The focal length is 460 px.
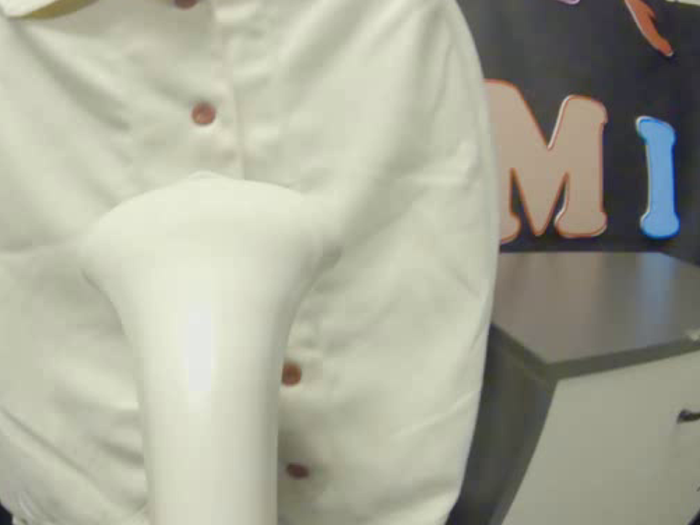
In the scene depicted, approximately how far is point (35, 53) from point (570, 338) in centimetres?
42.7

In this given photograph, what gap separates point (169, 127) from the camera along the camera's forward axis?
0.820 feet

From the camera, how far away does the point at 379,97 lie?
0.268 m

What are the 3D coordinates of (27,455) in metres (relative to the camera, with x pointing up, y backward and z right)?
(-0.153, -0.237, -0.226)

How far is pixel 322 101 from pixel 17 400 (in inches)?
11.94

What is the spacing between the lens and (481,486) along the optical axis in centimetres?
32.9

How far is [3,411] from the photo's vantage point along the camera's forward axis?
0.235 m

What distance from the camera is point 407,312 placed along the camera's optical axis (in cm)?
27.7

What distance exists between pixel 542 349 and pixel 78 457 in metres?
0.332

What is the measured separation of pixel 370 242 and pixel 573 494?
30.6 cm

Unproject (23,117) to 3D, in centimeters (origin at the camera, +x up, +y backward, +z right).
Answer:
(12.1, -22.6, -19.4)

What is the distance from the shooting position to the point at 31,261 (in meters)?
0.236

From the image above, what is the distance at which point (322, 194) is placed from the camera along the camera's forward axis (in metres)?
0.264

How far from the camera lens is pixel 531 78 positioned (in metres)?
0.698

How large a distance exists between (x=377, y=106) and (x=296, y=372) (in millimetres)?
193

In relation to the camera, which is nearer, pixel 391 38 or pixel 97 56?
pixel 97 56

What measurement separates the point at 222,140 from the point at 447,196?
0.455 ft

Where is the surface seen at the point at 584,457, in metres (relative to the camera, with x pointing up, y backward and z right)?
(-0.159, -0.305, 0.204)

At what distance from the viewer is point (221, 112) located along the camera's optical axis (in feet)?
0.830

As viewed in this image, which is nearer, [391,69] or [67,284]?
[67,284]
